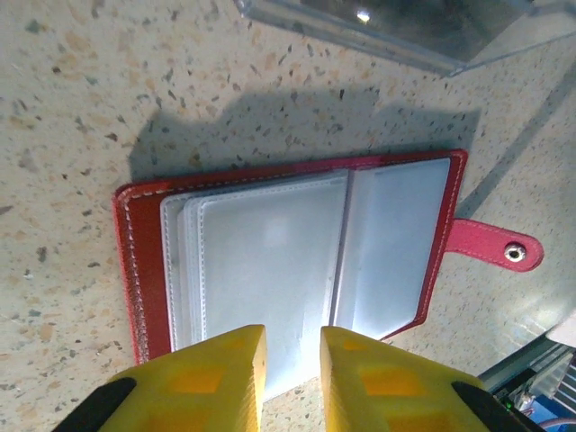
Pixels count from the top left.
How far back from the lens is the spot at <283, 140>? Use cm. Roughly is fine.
12 centimeters

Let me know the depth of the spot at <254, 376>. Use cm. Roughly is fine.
7 centimeters

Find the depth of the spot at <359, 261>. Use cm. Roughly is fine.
15 centimeters

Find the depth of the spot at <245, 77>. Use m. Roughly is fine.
0.10 meters

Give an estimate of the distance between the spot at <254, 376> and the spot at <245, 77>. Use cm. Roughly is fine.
8 centimeters

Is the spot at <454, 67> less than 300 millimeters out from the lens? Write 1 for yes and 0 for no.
1

